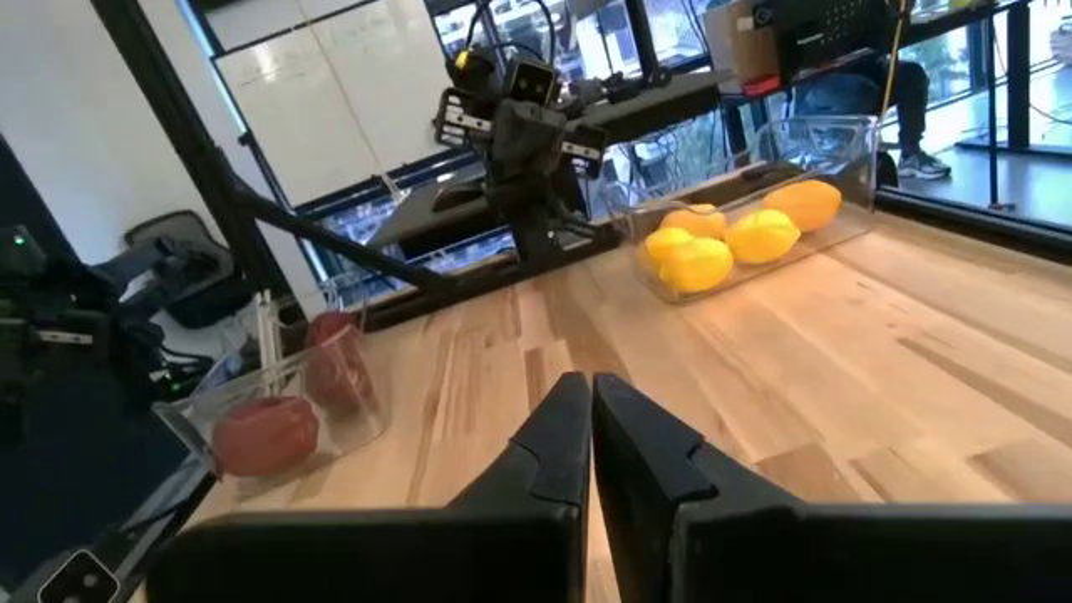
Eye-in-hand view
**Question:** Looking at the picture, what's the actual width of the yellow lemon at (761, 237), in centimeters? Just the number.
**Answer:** 6.3

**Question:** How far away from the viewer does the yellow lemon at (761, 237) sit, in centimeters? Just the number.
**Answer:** 53.2

